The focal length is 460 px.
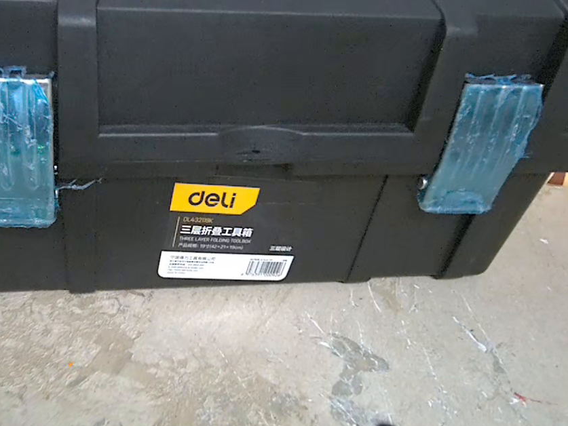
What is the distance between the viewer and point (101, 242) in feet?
0.813

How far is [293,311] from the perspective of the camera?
0.310 meters

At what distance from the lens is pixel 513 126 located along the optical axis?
0.943ft

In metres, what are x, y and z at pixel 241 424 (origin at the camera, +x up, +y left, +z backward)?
(-0.099, 0.024, -0.238)

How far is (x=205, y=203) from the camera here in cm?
25.7

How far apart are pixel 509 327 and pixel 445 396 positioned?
0.275 ft

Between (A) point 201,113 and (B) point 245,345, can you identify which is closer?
(A) point 201,113

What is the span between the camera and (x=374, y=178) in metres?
0.286

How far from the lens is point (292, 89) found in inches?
9.34

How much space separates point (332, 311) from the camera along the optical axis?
1.047 ft

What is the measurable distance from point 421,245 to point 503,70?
110 mm

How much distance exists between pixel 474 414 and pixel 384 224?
0.340 ft

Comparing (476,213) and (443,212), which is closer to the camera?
(443,212)

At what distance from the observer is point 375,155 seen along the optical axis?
0.880 feet

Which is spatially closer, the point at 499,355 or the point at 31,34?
the point at 31,34

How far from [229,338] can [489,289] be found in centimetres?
19.6

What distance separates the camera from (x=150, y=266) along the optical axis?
272mm

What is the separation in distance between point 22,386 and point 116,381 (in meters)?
0.050

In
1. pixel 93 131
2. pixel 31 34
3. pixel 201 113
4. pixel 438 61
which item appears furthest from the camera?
pixel 438 61

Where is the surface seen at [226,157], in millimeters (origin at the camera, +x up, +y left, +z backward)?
(27, 30, -236)

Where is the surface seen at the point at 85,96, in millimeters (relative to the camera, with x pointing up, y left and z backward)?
(50, 89, -191)

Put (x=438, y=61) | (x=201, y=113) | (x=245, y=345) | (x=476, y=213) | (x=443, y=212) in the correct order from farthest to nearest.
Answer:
1. (x=476, y=213)
2. (x=443, y=212)
3. (x=245, y=345)
4. (x=438, y=61)
5. (x=201, y=113)

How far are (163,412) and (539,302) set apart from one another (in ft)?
0.893
